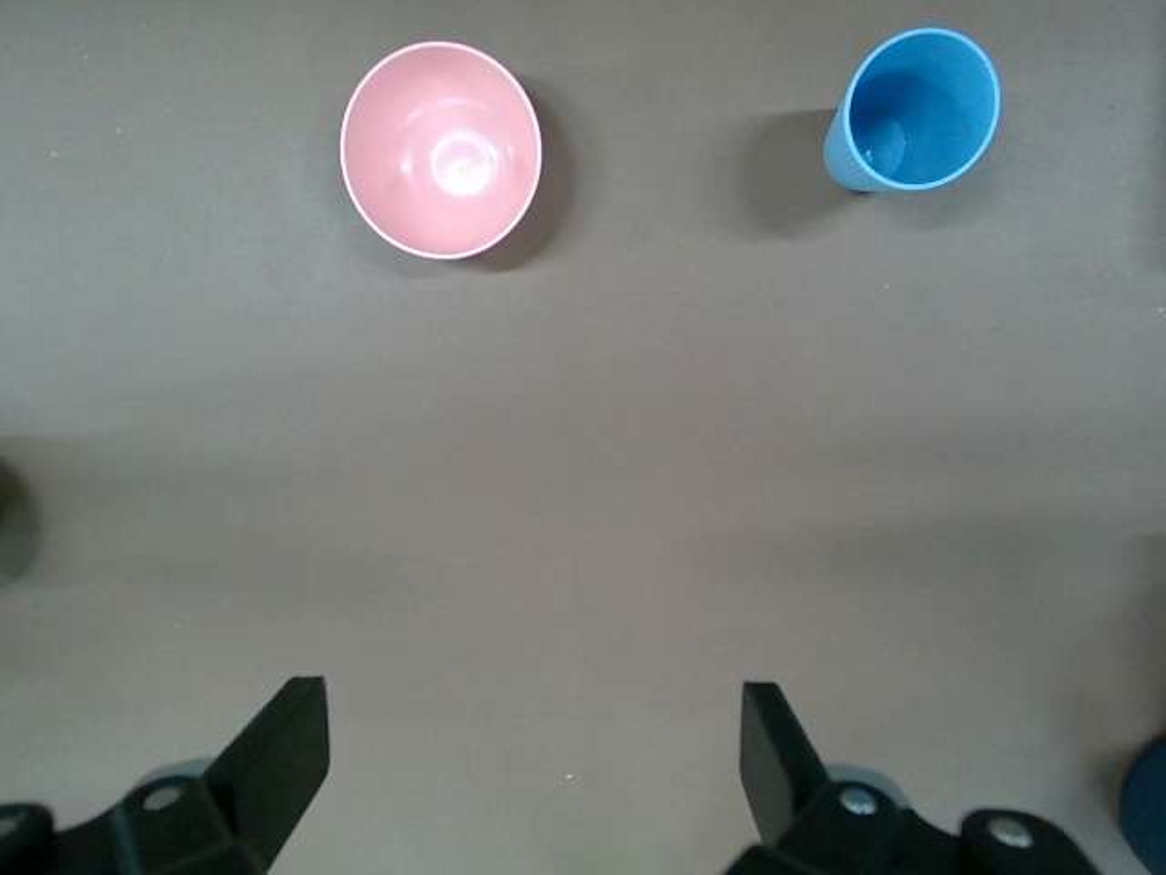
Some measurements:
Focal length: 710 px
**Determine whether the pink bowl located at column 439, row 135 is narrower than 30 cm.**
yes

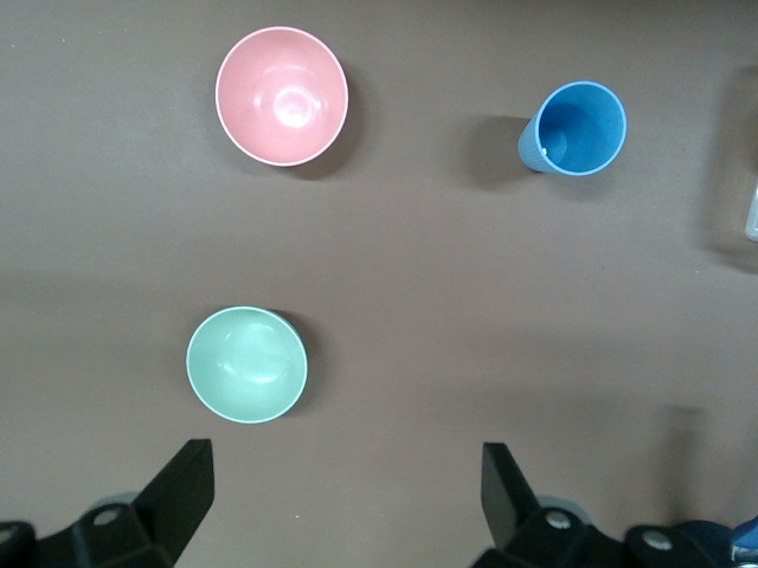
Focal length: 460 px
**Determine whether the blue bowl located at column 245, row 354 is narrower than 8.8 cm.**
no

